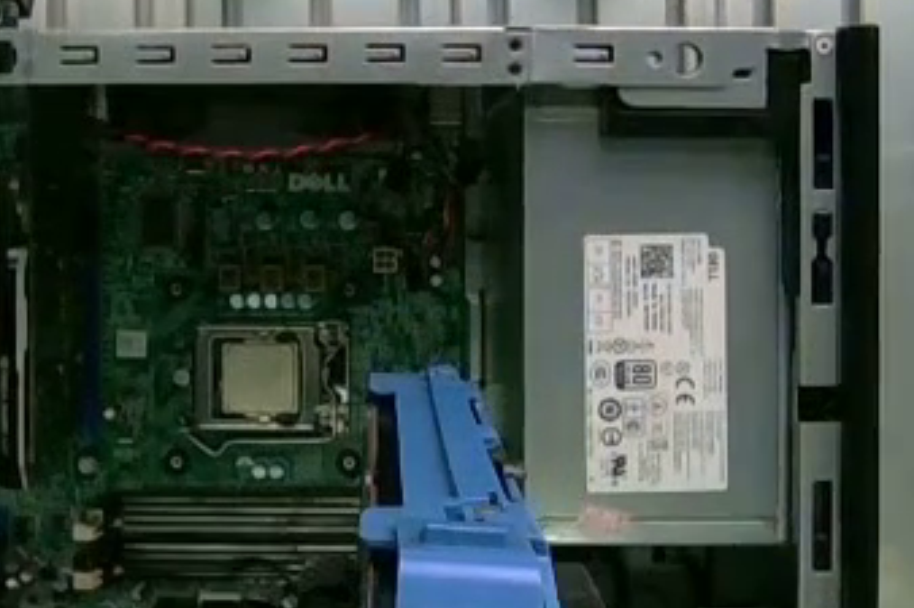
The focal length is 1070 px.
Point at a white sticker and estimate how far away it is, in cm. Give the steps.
Pixel: (655, 360)
Edges: (652, 235), (658, 494)
Span in pixels = √((658 - 652)² + (494 - 235)²) = 259 px
Actual span ≈ 7.8 cm
Depth = focal length × actual span / span in pixels = 1070 × 7.8 / 259 = 32.2 cm
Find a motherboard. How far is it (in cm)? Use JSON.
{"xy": [225, 333], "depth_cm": 45.7}
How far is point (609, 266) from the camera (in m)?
0.32
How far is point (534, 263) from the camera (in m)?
0.32
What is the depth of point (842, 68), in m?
0.31
